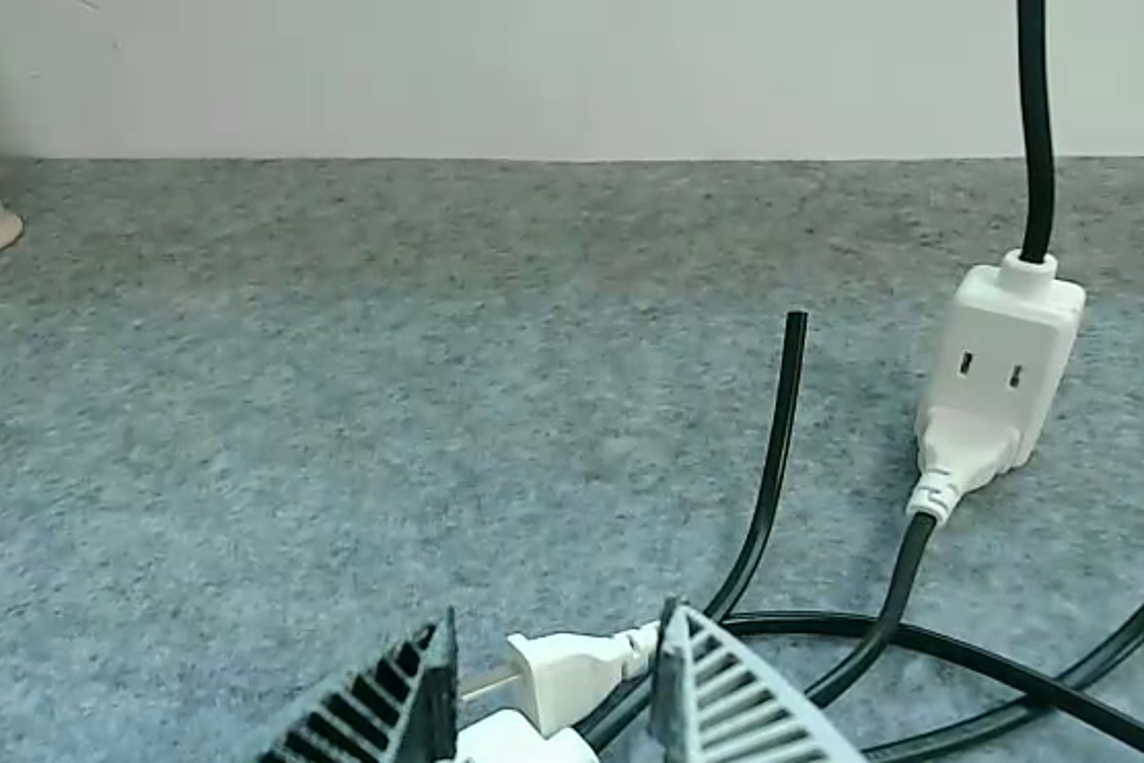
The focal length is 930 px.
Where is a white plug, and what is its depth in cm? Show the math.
Pixel: (1013, 323)
Edge pixels: (954, 508), (1031, 263)
Size in the image = √((1031 − 954)² + (508 − 263)²) = 257 px
True size ≈ 6.2 cm
Distance from the camera = focal length × true size ÷ size in the image = 930 × 6.2 ÷ 257 = 22.4 cm
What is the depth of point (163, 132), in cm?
46.9
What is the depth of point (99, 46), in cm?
44.8
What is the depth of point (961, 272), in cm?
32.7
